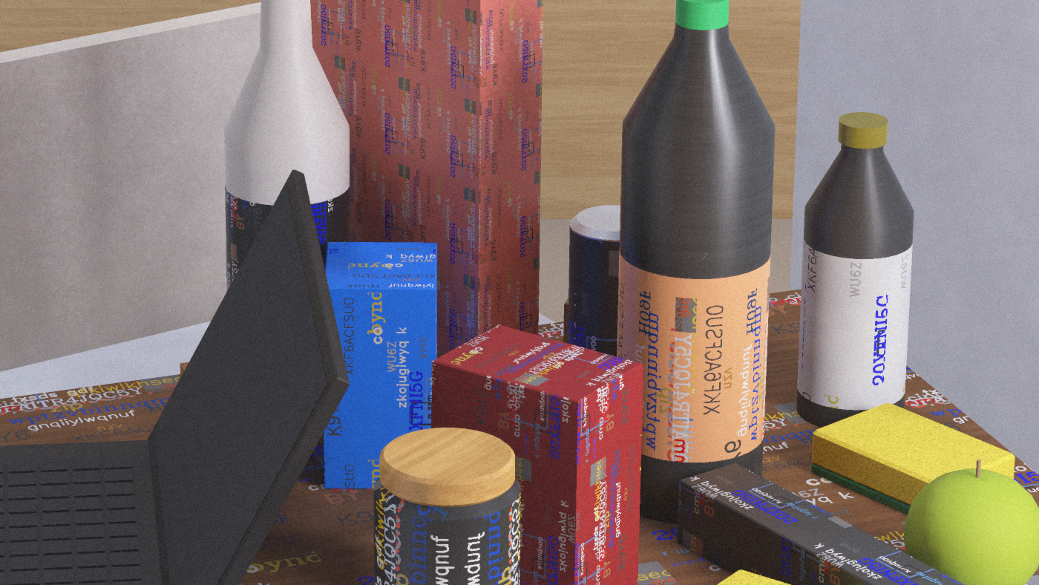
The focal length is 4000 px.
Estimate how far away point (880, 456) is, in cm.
237.3
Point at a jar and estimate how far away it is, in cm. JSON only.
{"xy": [447, 510], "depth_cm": 204.0}
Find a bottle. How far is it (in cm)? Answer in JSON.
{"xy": [696, 257], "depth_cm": 228.5}
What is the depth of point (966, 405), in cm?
279.3
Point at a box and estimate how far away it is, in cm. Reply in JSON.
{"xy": [380, 352], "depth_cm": 235.5}
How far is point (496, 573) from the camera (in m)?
2.061
